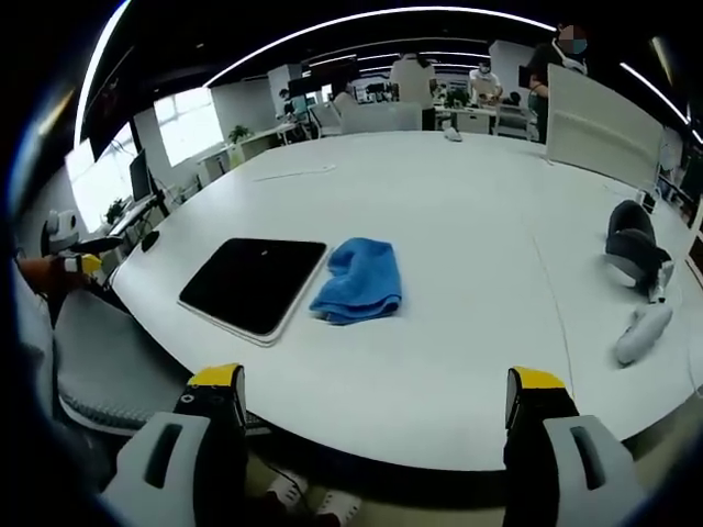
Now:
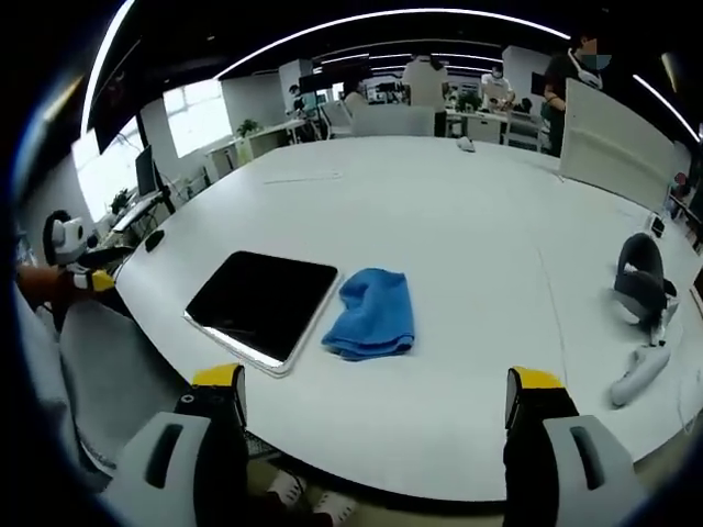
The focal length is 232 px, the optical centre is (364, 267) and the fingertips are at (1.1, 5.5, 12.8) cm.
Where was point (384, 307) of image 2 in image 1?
[371, 273]
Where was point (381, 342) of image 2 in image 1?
[368, 303]
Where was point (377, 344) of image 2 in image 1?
[364, 305]
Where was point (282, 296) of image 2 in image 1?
[272, 273]
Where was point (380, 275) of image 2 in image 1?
[366, 243]
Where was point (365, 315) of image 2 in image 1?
[351, 280]
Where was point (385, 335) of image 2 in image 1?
[372, 297]
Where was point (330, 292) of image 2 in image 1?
[318, 265]
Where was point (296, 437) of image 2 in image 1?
[283, 406]
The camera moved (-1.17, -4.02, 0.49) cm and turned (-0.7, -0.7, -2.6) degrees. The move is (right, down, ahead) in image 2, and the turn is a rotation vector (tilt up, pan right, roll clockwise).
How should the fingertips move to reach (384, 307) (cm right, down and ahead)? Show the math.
Match in image 1: (371, 273)
Lens distortion: small
Without the rotation = (371, 273) rotated by (0.7, 0.7, 2.6) degrees = (374, 271)
Disparity in y = 271 - 307 = -36 px
Pixels from centre = 271 - 267 = 4 px
Depth = (focal length * move down - pixels from centre * move ahead) / disparity = (232 * (-4.02) - 4 * 0.49) / (-36) = (-932.64 - 1.96) / (-36) = -934.6 / (-36) = 26.0 cm
Right of the camera = (x - centre x) * depth / focal length = (384 - 364) * 26.0 / 232 = 2.2 cm
Down from the camera = (y - centre y) * depth / focal length = (307 - 267) * 26.0 / 232 = 4.5 cm
From the fingertips = (right, down, depth) - fingertips = (2.2, 4.5, 26.0) - (1.1, 5.5, 12.8) = (1.1, -1.0, 13.2) cm
Between the fingers? no
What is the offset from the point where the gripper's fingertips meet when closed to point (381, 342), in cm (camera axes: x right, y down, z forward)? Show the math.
Match in image 1: (368, 303)
Lens distortion: small
Without the rotation = (368, 303) rotated by (0.7, 0.7, 2.6) degrees = (369, 300)
Disparity in y = 300 - 342 = -42 px
Pixels from centre = 300 - 267 = 33 px
Depth = (focal length * move down - pixels from centre * move ahead) / disparity = (232 * (-4.02) - 33 * 0.49) / (-42) = (-932.64 - 16.17) / (-42) = -948.81 / (-42) = 22.6 cm
Right of the camera: about 1.8 cm
Down from the camera: about 7.5 cm
From the fingertips = (right, down, depth) - fingertips = (1.8, 7.5, 22.6) - (1.1, 5.5, 12.8) = (0.7, 2.0, 9.8) cm
Between the fingers? no
